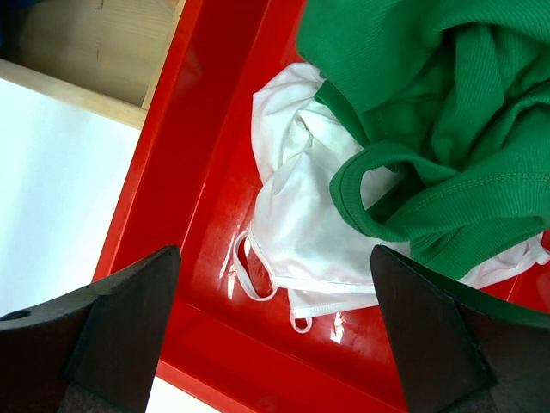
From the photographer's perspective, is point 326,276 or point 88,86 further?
point 88,86

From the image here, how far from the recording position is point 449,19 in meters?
0.152

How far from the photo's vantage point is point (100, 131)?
328mm

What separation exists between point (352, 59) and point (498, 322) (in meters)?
0.159

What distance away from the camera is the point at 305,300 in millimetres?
257

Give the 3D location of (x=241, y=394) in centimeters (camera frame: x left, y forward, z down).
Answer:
(2.4, 21.5, 11.8)

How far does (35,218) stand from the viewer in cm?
34.5

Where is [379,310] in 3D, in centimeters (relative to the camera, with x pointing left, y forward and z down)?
(-7.8, 25.8, 7.7)

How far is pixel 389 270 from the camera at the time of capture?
12.7 cm

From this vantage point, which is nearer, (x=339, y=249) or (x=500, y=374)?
(x=500, y=374)

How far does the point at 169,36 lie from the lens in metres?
0.252

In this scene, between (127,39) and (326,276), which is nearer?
(326,276)

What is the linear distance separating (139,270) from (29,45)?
0.366 m

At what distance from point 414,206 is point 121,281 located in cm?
15.4

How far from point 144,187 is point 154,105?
0.055 metres

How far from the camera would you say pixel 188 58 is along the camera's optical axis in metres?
0.225

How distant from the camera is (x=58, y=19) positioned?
335mm

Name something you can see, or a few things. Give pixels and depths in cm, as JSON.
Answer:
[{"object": "white garment", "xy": [301, 224], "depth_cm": 23.3}, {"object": "red bin", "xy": [172, 172], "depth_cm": 25.2}, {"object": "green garment", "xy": [430, 112], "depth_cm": 22.0}]
